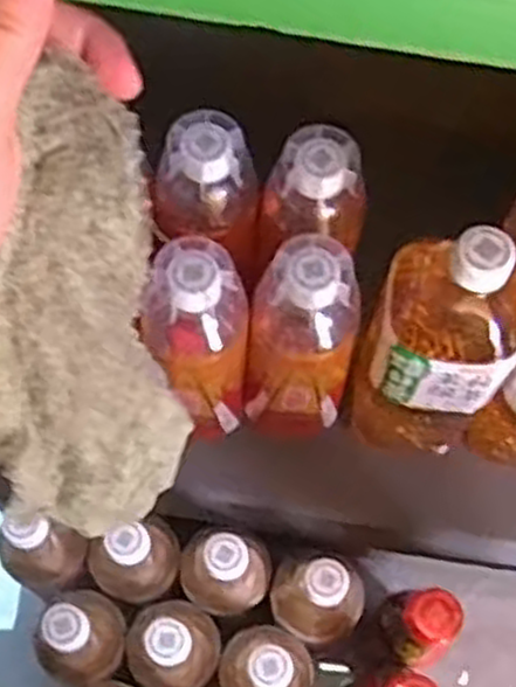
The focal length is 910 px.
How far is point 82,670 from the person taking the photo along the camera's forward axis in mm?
617

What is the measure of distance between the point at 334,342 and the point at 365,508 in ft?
0.511

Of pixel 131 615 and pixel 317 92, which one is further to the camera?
pixel 317 92

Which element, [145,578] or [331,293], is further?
[145,578]

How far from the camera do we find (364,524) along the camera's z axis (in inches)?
25.43

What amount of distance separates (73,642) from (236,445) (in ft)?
0.579

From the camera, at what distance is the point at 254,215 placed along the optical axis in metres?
0.586

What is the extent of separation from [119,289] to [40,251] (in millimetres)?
32

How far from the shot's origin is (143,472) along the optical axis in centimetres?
36.7

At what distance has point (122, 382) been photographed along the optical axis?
1.062ft

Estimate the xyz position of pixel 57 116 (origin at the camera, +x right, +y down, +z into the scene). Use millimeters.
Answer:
(-58, -65, 271)

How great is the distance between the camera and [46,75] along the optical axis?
0.877 ft

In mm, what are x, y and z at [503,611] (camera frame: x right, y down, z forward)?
(217, 236, 783)

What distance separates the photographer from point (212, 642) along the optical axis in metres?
0.630

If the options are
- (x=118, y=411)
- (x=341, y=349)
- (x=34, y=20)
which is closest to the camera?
(x=34, y=20)

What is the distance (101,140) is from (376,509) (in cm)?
43.4

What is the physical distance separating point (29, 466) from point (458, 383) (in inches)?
11.08

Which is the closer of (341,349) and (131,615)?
(341,349)

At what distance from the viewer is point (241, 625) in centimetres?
66.7

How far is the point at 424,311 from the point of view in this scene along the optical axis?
51.5 cm

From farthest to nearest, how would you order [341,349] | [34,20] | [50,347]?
[341,349] → [50,347] → [34,20]

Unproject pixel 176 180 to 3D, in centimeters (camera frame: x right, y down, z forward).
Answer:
(-5.0, -9.7, 56.3)

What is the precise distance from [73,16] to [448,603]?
456 mm
